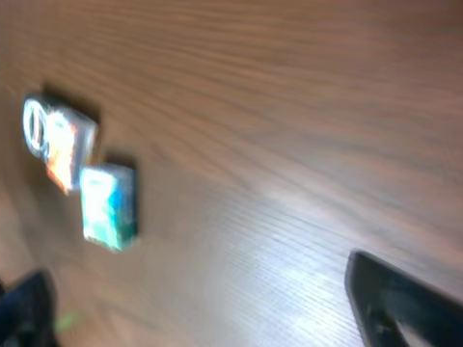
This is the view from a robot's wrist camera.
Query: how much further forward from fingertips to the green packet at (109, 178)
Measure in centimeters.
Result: 17.7 centimeters
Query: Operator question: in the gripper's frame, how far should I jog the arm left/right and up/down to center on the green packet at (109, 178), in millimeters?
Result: 73 millimeters left; 49 millimeters down
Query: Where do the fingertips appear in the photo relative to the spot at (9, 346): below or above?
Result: above
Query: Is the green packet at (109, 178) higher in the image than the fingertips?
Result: yes
